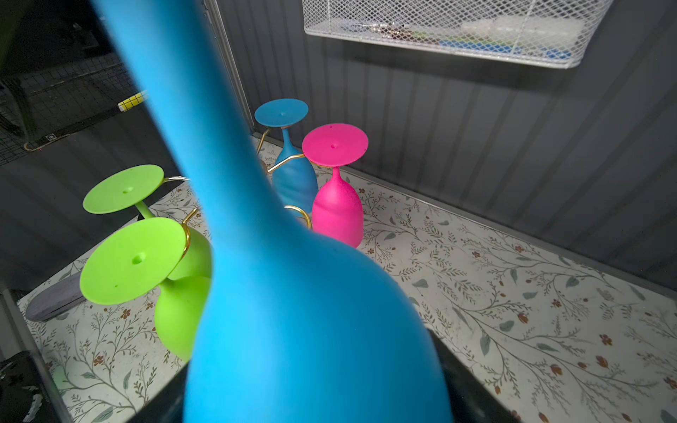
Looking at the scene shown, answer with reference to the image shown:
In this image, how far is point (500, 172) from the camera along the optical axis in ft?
1.645

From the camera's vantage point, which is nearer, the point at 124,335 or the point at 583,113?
the point at 583,113

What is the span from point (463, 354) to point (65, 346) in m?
0.730

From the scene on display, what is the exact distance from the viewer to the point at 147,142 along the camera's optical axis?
0.676m

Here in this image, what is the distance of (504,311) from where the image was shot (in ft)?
1.412

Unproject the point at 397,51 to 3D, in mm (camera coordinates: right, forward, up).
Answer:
(143, 475, 290)

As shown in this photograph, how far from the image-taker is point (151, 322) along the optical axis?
1.543ft

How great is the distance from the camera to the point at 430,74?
465mm

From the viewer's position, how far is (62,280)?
1.661 feet

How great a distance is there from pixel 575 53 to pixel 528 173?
10.72 inches

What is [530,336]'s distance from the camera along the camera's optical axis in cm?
40.2

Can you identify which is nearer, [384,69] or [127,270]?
[127,270]

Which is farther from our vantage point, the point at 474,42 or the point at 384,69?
the point at 384,69

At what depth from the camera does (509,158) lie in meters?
0.475

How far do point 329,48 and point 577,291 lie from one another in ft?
2.245

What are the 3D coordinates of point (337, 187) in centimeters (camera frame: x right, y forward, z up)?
(1.6, 31.3, 2.3)

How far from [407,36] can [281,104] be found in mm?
210

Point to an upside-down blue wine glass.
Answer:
(293, 292)
